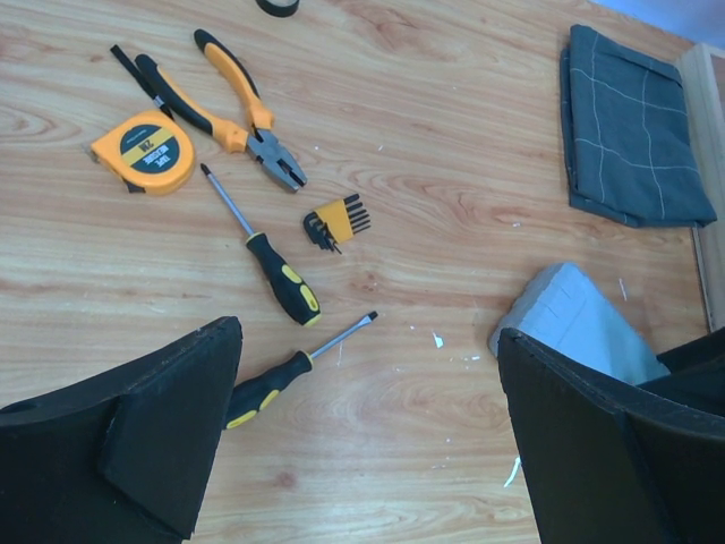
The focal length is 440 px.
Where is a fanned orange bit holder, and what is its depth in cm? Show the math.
Position in the image: (338, 219)
Opposite edges: (327, 204), (346, 240)
Span in pixels = √((346 - 327)² + (240 - 204)²) = 41 px
Physical span ≈ 3.5 cm
Depth = focal length × physical span / span in pixels = 440 × 3.5 / 41 = 37.6 cm
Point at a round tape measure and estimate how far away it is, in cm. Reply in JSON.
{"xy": [143, 151], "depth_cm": 32.8}
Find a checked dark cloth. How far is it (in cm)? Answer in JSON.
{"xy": [632, 130], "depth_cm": 54.5}
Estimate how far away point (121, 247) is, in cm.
32.7
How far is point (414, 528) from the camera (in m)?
0.36
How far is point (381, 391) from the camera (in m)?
0.37
